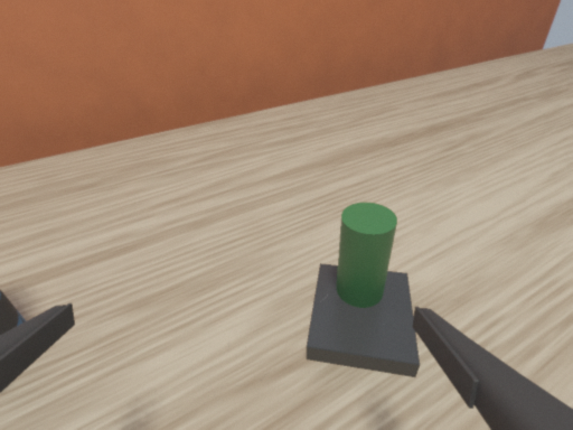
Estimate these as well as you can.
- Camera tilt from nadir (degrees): 54 deg
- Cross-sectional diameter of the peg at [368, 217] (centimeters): 3 centimetres
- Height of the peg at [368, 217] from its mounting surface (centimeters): 6 centimetres
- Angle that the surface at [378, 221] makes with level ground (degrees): 0 deg
